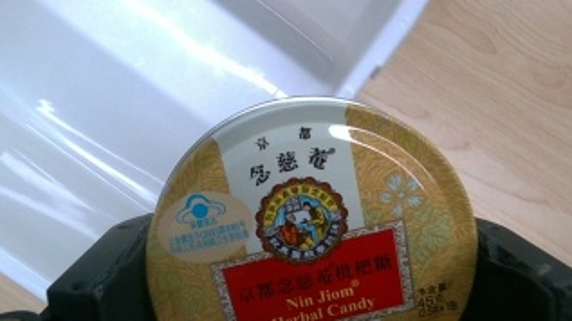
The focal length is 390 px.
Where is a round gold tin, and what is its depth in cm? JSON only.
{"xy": [313, 238], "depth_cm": 6.9}
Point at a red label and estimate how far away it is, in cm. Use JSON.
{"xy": [289, 298], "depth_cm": 7.1}
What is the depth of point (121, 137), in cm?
24.8
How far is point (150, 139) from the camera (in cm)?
24.8
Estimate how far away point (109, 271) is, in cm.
6.7
